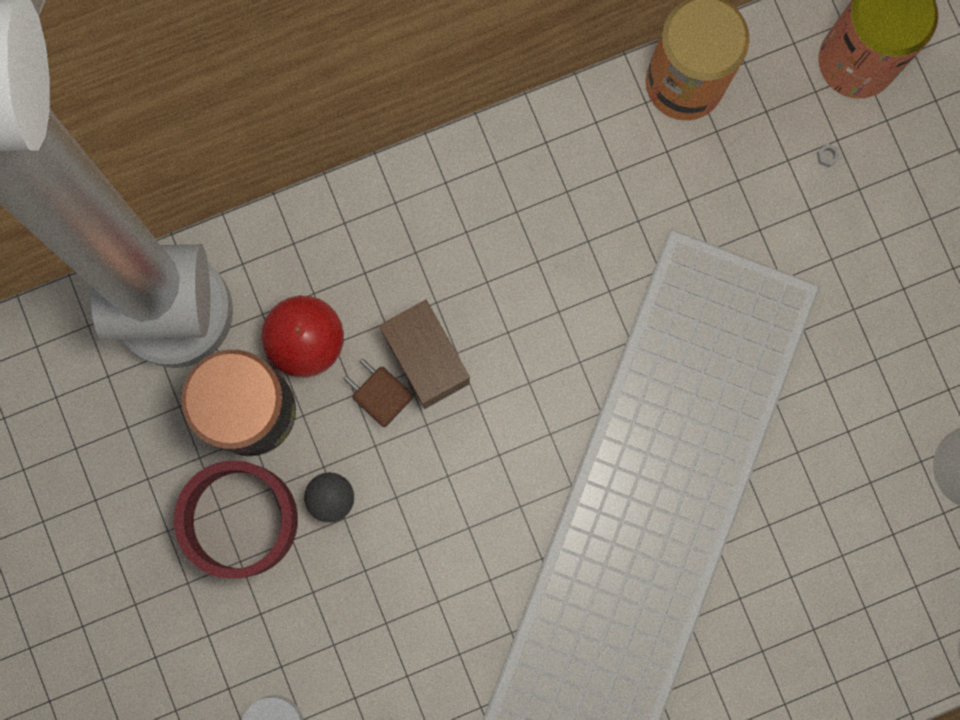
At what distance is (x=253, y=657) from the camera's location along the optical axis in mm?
1252

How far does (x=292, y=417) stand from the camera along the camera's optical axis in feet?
4.100

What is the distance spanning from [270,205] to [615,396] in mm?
322

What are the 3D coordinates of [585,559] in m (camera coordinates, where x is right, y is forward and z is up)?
(0.083, 1.249, -0.158)

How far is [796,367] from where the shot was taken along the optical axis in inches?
50.49

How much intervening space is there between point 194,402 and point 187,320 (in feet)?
0.200

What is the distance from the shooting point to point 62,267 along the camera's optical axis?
2.178 m

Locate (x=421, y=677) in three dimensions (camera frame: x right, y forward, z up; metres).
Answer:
(-0.046, 1.251, -0.252)

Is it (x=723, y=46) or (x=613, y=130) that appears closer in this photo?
(x=723, y=46)

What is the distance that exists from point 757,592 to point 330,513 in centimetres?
34.6

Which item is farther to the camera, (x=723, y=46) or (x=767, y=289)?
(x=767, y=289)

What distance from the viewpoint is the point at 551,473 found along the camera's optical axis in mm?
1271

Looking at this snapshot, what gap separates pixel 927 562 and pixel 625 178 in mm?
394

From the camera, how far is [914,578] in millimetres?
1263

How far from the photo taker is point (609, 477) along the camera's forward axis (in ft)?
4.113

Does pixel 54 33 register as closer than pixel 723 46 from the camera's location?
No

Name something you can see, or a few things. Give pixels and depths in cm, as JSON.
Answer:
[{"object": "ball", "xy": [329, 497], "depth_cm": 122.7}, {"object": "block", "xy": [425, 354], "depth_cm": 122.4}]

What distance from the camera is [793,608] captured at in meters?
1.260
